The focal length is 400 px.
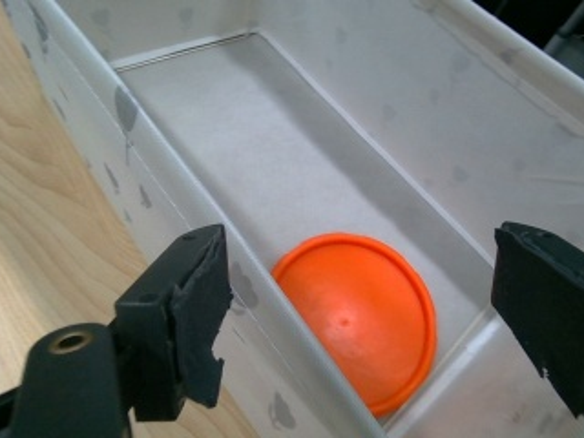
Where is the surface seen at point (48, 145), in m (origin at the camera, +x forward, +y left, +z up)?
(0.389, 0.225, 0.069)

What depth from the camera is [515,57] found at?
288 mm

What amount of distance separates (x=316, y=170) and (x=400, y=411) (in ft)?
0.79

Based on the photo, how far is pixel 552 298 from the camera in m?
0.07

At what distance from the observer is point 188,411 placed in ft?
0.95

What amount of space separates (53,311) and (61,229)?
0.234 ft

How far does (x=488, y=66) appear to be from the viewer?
0.31m

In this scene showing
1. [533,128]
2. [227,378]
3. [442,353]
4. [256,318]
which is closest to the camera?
[256,318]

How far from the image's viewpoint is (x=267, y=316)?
0.472 feet

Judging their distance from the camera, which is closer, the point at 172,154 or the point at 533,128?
the point at 172,154

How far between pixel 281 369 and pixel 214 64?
0.42 meters

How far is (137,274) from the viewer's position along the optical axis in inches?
13.23

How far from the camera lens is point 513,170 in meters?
0.34

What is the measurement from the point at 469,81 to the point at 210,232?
319 millimetres

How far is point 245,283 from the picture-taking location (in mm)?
148

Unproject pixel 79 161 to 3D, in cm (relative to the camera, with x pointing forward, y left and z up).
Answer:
(38.4, 19.5, 5.3)

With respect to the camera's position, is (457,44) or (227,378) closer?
(227,378)

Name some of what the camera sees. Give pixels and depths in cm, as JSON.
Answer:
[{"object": "orange disc", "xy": [358, 320], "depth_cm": 33.4}]
